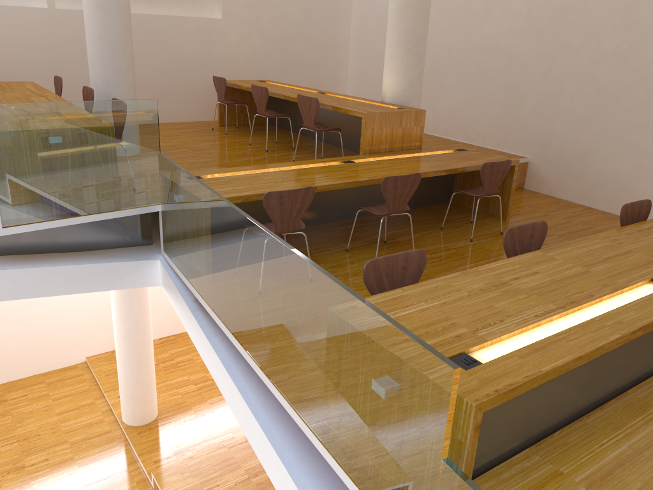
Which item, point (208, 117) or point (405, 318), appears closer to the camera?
point (405, 318)

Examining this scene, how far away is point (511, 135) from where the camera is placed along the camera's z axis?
6.87 m

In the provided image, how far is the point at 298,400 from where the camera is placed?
2570 mm

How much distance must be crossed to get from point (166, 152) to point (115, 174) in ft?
6.83

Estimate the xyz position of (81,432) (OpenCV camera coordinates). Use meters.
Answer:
(-2.95, 2.26, 6.81)

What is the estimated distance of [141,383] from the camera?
670 centimetres

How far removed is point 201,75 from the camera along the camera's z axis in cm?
789

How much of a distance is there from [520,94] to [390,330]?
5.64 m

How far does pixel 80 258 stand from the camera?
411 centimetres

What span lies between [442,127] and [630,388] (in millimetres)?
5772

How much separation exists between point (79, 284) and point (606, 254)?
3.41 meters

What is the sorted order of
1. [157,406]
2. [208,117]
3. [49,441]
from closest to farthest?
[49,441] → [157,406] → [208,117]

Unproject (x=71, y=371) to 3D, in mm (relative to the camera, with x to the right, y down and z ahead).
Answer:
(-3604, 1782, 8000)

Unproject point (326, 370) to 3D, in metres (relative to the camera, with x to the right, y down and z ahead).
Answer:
(0.00, 0.51, 2.29)

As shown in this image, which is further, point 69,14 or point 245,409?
point 69,14

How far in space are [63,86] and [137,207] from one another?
3727mm

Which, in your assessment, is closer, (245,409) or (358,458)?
(358,458)

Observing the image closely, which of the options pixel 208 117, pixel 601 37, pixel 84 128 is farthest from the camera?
pixel 208 117

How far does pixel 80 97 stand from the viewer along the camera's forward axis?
708 centimetres

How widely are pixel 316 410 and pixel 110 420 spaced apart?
553cm

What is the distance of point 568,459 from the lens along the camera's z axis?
6.48 ft

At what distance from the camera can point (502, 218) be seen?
5.60m

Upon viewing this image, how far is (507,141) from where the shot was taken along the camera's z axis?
6.94 meters
